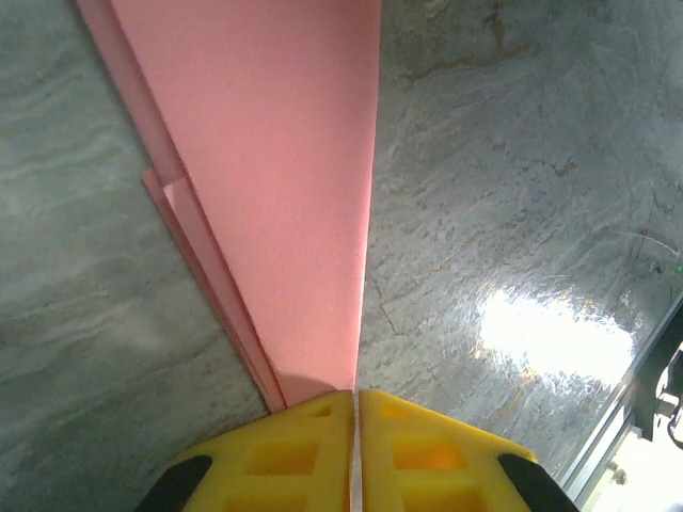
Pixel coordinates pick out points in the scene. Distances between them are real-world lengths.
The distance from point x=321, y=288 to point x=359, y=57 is 4.2 centimetres.
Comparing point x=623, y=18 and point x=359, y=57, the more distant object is point x=623, y=18.
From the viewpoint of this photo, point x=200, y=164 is 6.0 centimetres away.
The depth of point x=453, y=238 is 10.3 centimetres.
